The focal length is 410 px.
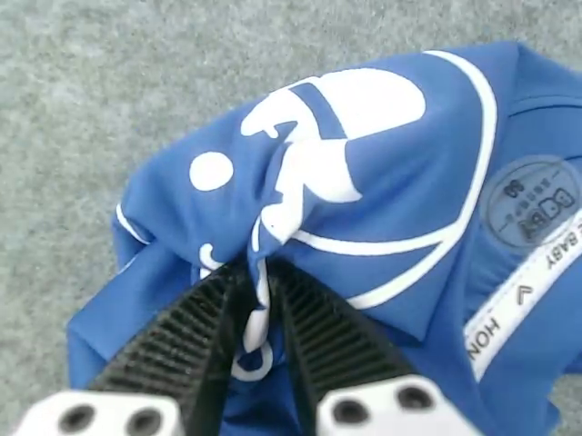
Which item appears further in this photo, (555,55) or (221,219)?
(555,55)

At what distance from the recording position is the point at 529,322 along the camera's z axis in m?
0.118

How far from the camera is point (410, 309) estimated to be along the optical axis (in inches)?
4.49

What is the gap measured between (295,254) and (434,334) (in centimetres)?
4.5

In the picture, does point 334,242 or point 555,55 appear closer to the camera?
point 334,242

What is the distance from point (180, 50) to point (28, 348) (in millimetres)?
101

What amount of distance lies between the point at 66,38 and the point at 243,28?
5.3cm

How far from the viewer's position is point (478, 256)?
0.120 m

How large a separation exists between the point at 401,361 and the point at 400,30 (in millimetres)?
104

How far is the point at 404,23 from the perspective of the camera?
13.6 cm

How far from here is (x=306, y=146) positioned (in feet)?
0.364

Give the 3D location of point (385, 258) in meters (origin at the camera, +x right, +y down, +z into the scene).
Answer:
(0.027, 0.012, 0.113)

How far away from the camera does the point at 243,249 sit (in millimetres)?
112

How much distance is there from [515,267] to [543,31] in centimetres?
8.4

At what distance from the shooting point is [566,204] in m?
0.120

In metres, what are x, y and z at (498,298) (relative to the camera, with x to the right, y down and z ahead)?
(0.061, 0.025, 0.119)

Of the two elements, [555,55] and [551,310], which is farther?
[555,55]

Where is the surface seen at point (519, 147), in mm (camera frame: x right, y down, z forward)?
(69, -19, 122)

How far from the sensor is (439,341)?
0.117 meters

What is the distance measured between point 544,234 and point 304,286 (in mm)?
72

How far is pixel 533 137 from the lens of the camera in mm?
123
